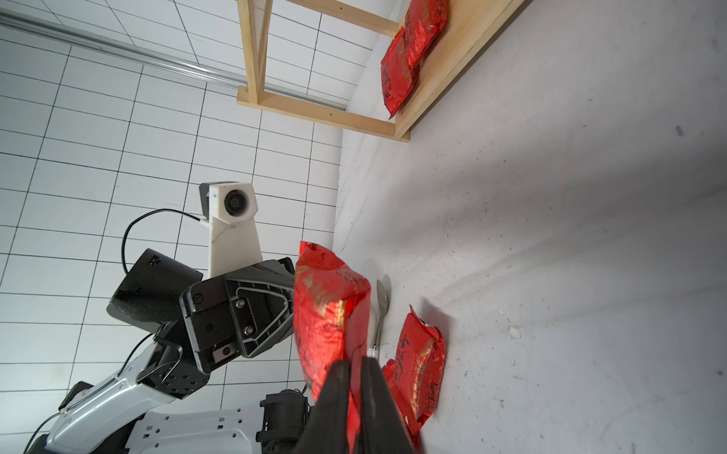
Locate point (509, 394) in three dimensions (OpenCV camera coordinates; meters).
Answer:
(0.106, 0.106, 0.171)

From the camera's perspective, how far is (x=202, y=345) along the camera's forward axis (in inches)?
7.22

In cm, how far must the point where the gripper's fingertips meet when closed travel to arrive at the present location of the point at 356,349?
0.7

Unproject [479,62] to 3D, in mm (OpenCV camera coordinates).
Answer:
(121, -147, 242)

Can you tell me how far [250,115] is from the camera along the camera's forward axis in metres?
0.802

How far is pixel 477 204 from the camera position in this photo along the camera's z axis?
22.1cm

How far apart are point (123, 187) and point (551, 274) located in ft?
2.988

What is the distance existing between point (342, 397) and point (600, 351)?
0.140 meters

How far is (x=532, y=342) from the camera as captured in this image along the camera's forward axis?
0.528 feet

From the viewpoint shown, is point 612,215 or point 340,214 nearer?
point 612,215

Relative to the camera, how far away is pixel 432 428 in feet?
0.799

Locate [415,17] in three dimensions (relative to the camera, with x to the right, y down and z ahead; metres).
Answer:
(0.068, -0.214, 0.276)

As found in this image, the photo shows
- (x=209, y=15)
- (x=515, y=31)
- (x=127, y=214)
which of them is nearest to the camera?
(x=515, y=31)

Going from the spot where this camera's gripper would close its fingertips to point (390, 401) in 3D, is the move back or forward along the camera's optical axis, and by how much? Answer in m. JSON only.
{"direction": "back", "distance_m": 0.024}

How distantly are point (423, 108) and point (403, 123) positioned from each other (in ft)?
0.131

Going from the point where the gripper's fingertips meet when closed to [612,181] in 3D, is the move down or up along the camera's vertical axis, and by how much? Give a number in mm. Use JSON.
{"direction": "up", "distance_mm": 73}

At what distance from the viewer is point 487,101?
0.739ft

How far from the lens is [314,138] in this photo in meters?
0.852

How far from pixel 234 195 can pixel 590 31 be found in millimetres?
248

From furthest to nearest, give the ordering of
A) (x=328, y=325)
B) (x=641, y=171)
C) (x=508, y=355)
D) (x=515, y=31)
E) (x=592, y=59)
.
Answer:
(x=515, y=31), (x=508, y=355), (x=592, y=59), (x=641, y=171), (x=328, y=325)

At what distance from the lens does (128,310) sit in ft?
0.760

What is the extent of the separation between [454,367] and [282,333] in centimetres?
15.4

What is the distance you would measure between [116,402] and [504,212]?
49.3 cm

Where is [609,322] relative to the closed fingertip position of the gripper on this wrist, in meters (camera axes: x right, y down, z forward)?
(0.127, -0.006, 0.031)

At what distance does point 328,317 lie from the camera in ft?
0.314

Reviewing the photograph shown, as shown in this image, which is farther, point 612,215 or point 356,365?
point 612,215

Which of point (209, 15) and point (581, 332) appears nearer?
point (581, 332)
